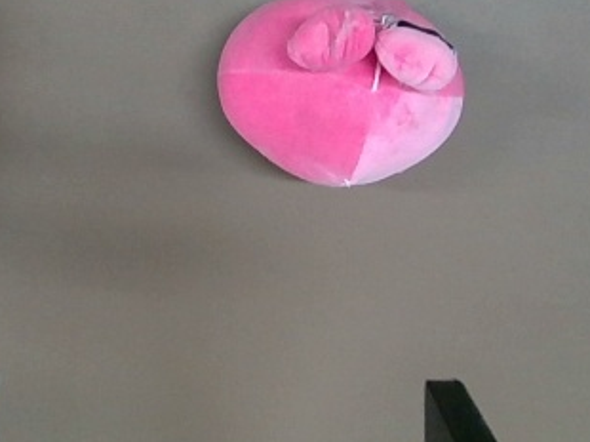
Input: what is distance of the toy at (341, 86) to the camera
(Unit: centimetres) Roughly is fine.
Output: ~49 centimetres
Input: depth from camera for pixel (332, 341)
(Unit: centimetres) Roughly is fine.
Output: ~70 centimetres
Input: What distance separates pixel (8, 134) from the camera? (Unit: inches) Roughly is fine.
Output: ~25 inches
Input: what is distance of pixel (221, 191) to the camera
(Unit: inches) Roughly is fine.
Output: ~26 inches
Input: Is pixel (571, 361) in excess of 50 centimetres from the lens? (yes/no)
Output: Yes
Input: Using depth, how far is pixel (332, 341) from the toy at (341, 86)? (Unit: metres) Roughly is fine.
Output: ~0.29 metres
